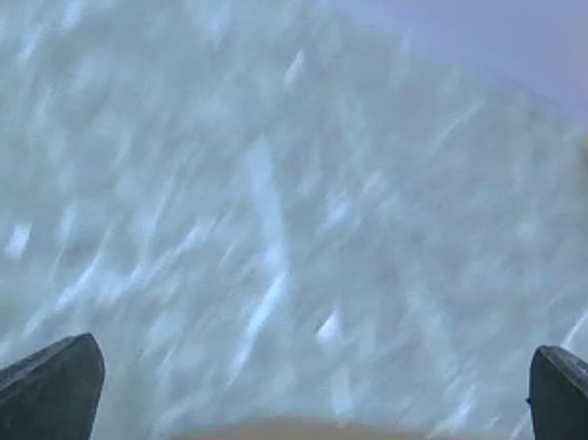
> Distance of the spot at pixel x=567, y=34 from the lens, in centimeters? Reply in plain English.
Looking through the camera, the spot at pixel x=567, y=34 is about 69.5 centimetres away.
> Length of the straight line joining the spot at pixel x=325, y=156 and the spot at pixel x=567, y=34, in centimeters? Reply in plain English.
Measured in 3D, the distance from the spot at pixel x=325, y=156 to the spot at pixel x=567, y=34 is 31.1 centimetres.
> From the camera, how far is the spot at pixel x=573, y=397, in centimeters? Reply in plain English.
The depth of the spot at pixel x=573, y=397 is 11.9 centimetres.
